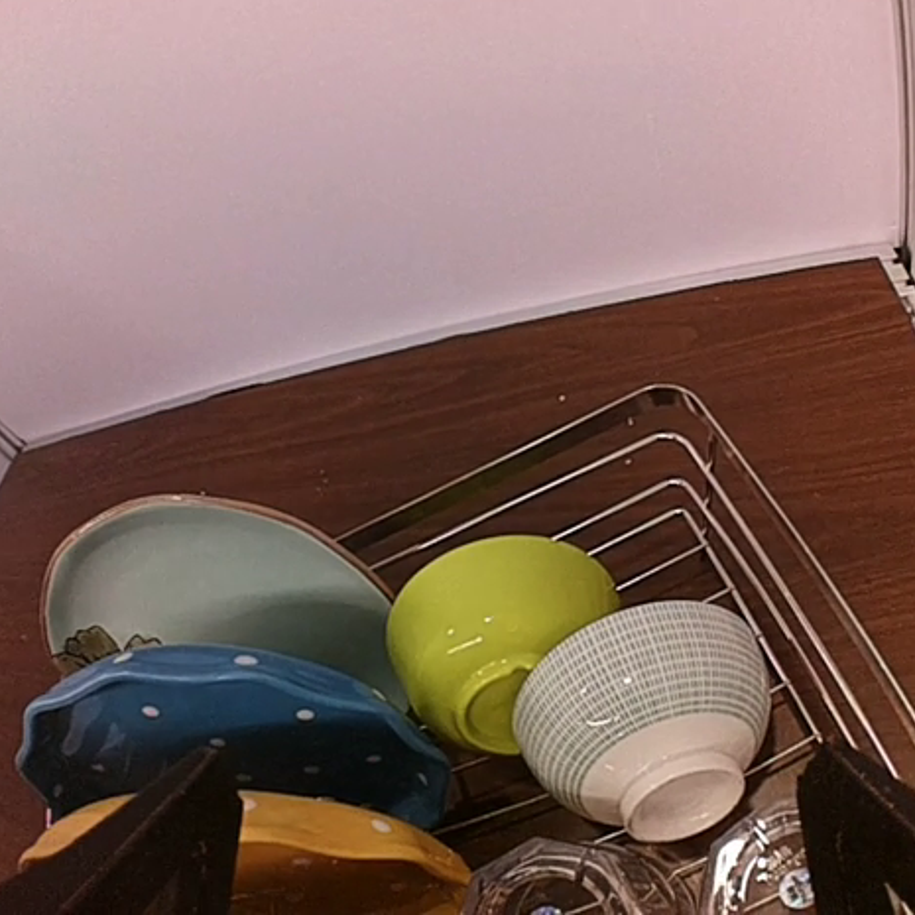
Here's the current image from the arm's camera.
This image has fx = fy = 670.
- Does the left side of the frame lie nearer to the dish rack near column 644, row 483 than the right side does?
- No.
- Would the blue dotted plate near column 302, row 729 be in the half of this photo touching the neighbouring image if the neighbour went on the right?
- No.
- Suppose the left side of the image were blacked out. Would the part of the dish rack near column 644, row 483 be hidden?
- No.
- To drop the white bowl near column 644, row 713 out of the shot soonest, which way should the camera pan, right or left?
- Left.
